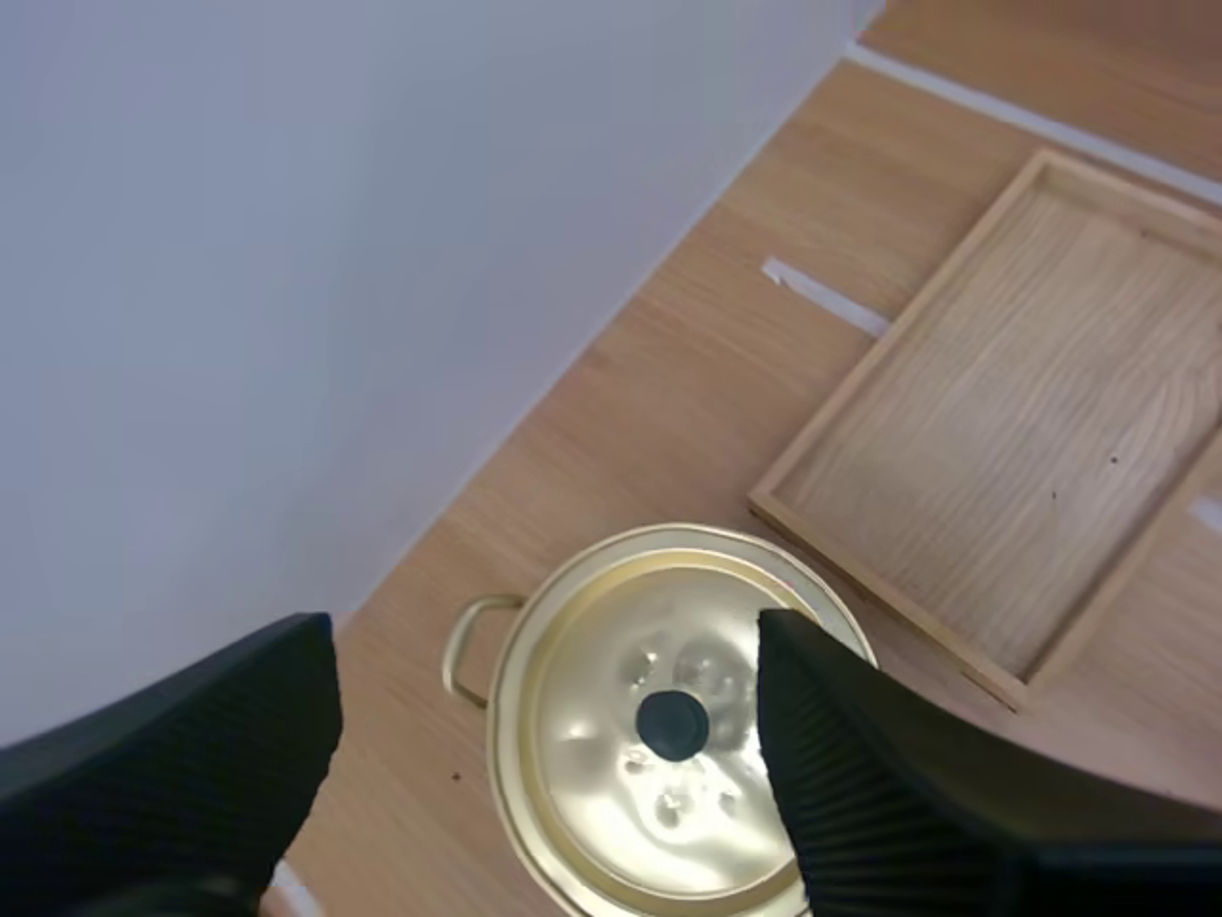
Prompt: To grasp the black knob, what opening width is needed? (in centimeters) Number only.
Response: 2.6

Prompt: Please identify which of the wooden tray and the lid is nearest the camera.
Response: lid

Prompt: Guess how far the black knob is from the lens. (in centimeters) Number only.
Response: 26.6

